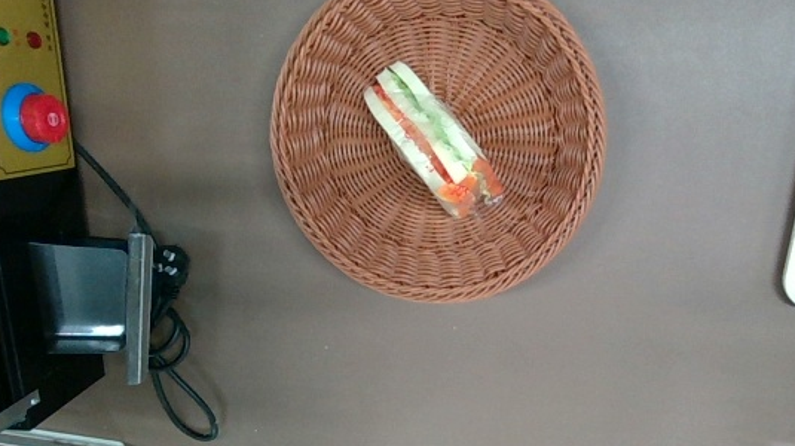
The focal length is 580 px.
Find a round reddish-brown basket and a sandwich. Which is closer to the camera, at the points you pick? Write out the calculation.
Round reddish-brown basket: pixel (321, 182), depth ≈ 55.0 cm
Sandwich: pixel (431, 161), depth ≈ 44.8 cm
Compare the depths: 44.8 < 55.0
Answer: sandwich
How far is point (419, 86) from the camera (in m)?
0.490
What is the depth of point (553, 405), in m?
0.622
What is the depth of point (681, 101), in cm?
53.4
